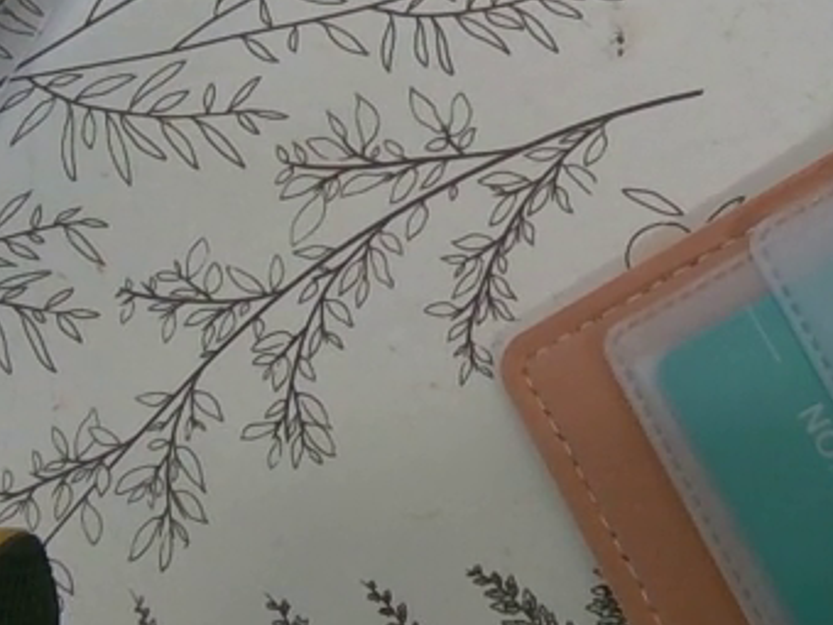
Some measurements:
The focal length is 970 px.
**Question:** How far do I need to slide sideways to line up with the open card holder at pixel (616, 437) (mm)? Leave out the unit. Use signs: + is right.
**Answer:** 12

**Question:** How far is the open card holder at pixel (616, 437) beyond where the jaws currently end, along the gripper axis (mm)? Leave out the unit.
**Answer:** 19

